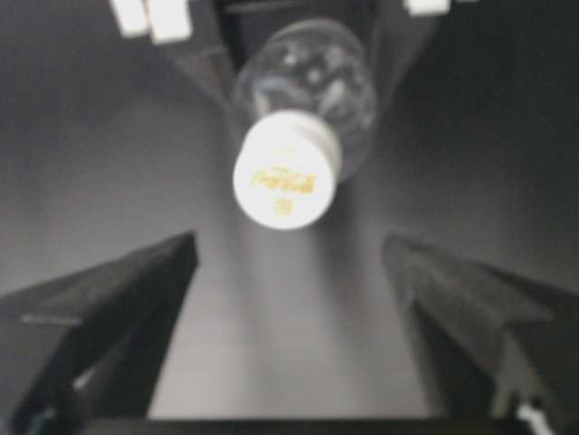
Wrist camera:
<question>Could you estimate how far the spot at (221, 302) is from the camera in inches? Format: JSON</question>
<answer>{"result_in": 17.5}</answer>
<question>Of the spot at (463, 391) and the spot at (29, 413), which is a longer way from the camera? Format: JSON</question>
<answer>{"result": "spot at (463, 391)"}</answer>
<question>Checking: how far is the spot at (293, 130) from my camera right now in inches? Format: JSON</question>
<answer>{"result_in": 7.6}</answer>
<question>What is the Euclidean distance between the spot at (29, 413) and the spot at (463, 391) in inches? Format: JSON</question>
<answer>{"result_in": 3.2}</answer>
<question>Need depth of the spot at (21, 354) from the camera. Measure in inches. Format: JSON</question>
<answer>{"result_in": 3.2}</answer>
